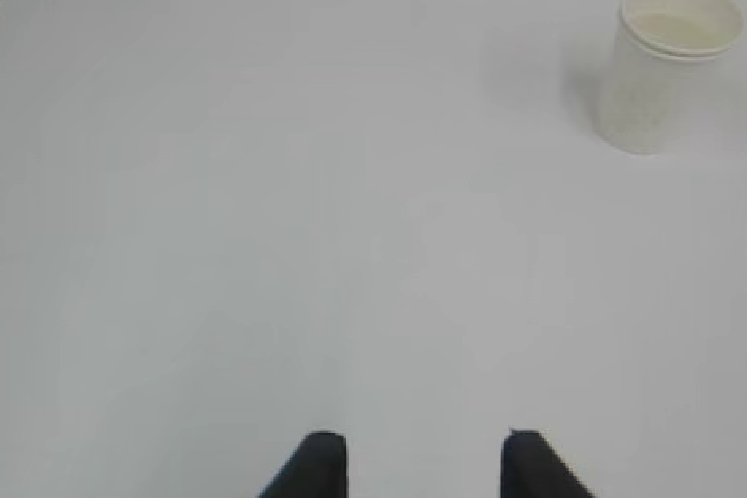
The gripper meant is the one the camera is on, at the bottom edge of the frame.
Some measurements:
- measured fingertip distance to the cup (centimeters): 42.9
